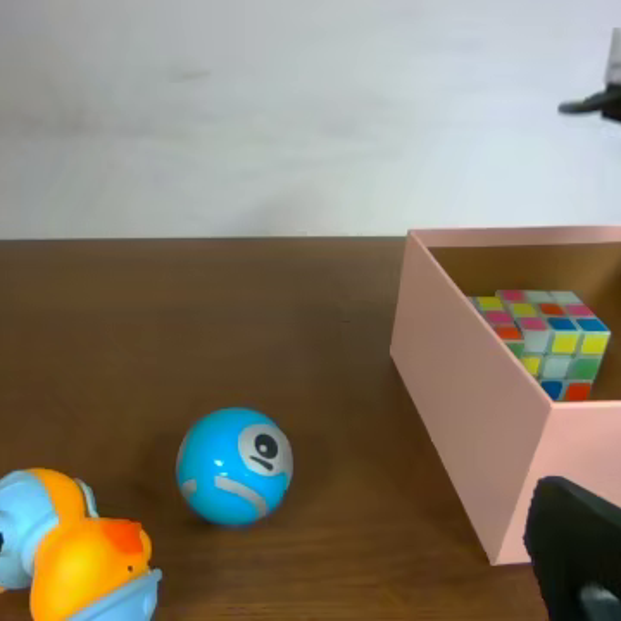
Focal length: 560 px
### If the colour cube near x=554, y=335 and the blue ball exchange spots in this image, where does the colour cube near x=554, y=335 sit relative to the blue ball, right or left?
Left.

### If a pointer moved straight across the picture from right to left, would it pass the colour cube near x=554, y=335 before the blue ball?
Yes.

